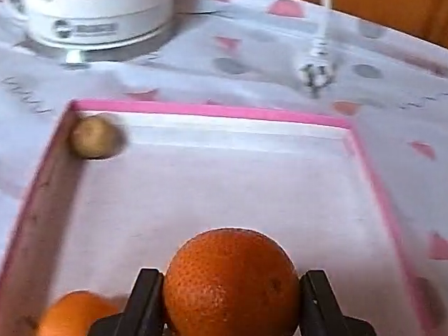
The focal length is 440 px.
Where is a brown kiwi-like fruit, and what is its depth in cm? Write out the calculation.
Pixel: (95, 137)
Endpoints: (96, 114), (98, 159)
Size in the image = sqrt((98 - 96)**2 + (159 - 114)**2) = 45 px
Real size ~ 2.8 cm
Depth = focal length * real size / size in the image = 440 * 2.8 / 45 = 27.4 cm
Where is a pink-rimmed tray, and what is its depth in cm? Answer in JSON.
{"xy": [361, 168], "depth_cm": 27.5}
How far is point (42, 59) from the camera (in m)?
0.36
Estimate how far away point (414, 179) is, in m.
0.30
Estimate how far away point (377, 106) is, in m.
0.36
